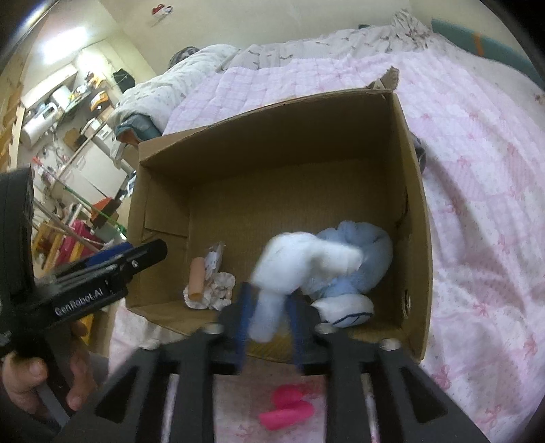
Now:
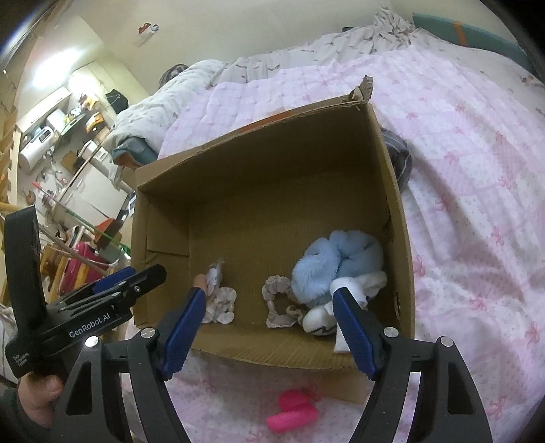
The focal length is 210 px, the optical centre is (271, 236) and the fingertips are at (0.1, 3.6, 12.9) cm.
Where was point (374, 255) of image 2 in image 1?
[384, 250]
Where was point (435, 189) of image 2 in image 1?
[446, 191]
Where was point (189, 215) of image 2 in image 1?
[190, 195]
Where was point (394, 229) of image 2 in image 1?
[412, 224]
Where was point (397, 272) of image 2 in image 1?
[410, 270]
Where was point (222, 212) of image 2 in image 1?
[226, 194]
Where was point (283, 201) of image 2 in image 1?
[291, 187]
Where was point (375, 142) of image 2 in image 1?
[399, 133]
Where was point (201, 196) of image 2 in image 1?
[205, 176]
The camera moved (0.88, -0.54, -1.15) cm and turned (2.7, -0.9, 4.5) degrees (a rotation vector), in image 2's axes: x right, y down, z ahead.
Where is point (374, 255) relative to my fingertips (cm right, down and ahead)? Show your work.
Match in image 1: (384, 250)
Lens distortion: too large to triangulate
Estimated depth ≈ 17.0 cm
Right of the camera ≈ 9.2 cm
Down from the camera ≈ 1.7 cm
Offset = (right, down, depth) - fingertips = (9.2, 1.7, 17.0) - (0.1, 3.6, 12.9) = (9.1, -1.9, 4.1) cm
Would closing now pinch that exact spot? no
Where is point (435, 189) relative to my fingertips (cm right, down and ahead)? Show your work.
Match in image 1: (446, 191)
Lens distortion: too large to triangulate
Estimated depth ≈ 20.1 cm
Right of the camera ≈ 21.0 cm
Down from the camera ≈ -6.0 cm
Offset = (right, down, depth) - fingertips = (21.0, -6.0, 20.1) - (0.1, 3.6, 12.9) = (20.9, -9.6, 7.2) cm
Would closing now pinch that exact spot? no
